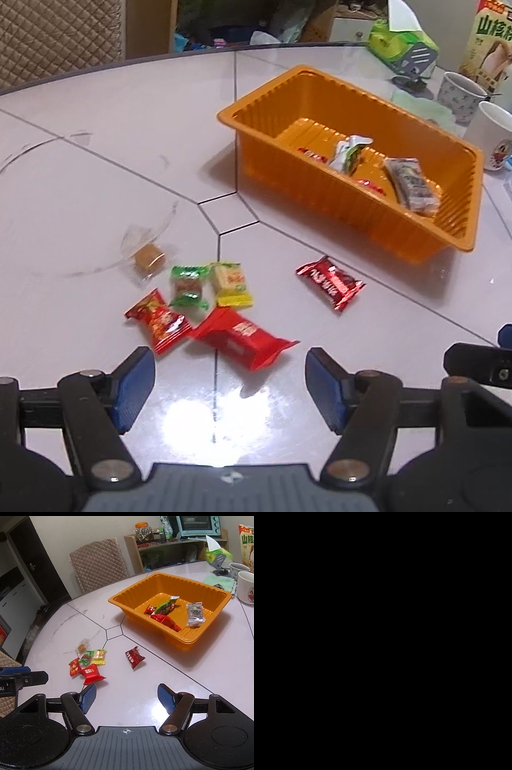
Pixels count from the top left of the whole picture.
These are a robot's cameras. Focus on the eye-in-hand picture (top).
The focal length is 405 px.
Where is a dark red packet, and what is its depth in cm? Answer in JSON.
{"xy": [329, 284], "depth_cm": 33.7}
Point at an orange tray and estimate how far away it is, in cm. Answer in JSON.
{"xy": [465, 234], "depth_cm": 32.4}
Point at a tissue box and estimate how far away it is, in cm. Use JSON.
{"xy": [401, 41], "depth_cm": 67.8}
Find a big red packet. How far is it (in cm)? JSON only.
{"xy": [244, 337], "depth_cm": 27.4}
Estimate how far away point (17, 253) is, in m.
0.331
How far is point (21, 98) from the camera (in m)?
0.495
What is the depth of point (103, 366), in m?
0.280
